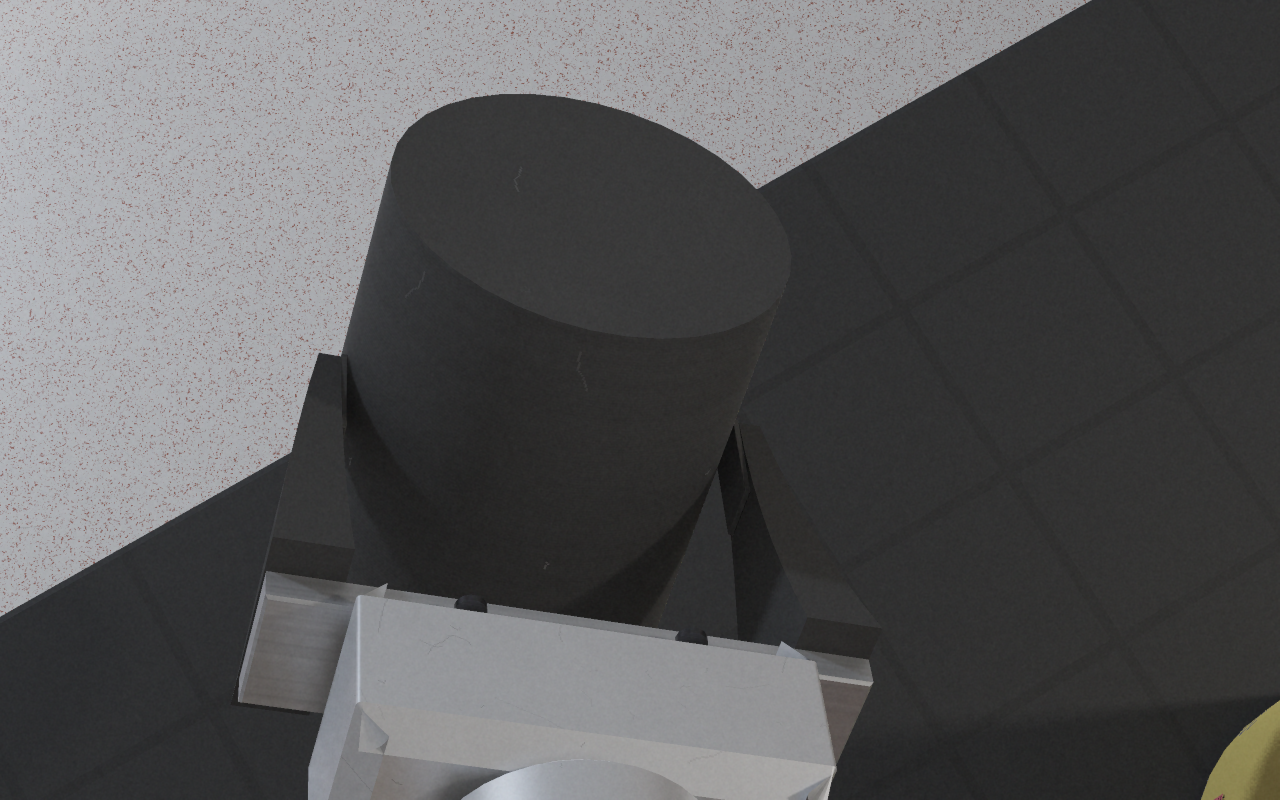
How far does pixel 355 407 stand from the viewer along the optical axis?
0.438 metres

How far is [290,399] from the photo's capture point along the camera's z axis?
1.333 m

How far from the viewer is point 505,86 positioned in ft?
4.523

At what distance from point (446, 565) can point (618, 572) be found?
0.029m

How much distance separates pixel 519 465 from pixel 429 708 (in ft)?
0.226

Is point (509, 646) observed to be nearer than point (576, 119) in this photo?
Yes

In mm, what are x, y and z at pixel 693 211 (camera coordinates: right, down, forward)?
(9, -32, 440)

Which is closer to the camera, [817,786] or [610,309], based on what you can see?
[817,786]

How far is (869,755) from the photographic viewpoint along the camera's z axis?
1.867ft

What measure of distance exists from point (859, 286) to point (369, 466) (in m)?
0.191

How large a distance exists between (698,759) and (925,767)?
207 mm

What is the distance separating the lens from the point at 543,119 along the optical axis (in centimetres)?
45.0

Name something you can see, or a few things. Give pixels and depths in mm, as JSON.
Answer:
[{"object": "mug", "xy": [550, 354], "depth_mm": 408}]

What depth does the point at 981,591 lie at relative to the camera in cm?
57.9

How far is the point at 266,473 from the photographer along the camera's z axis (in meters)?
0.588

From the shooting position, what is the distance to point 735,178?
452mm

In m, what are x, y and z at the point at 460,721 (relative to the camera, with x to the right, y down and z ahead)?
(-0.025, 0.044, 0.362)

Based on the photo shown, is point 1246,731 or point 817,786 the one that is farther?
point 1246,731
